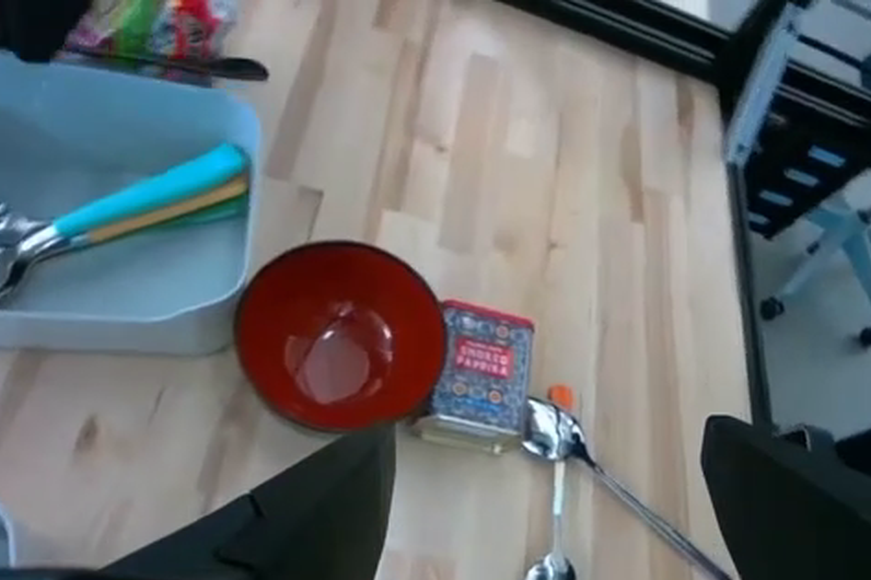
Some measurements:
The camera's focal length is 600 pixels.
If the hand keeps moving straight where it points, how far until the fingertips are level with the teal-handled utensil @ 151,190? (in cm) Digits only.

26.0

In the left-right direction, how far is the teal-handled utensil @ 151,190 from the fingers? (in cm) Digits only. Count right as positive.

-21.4

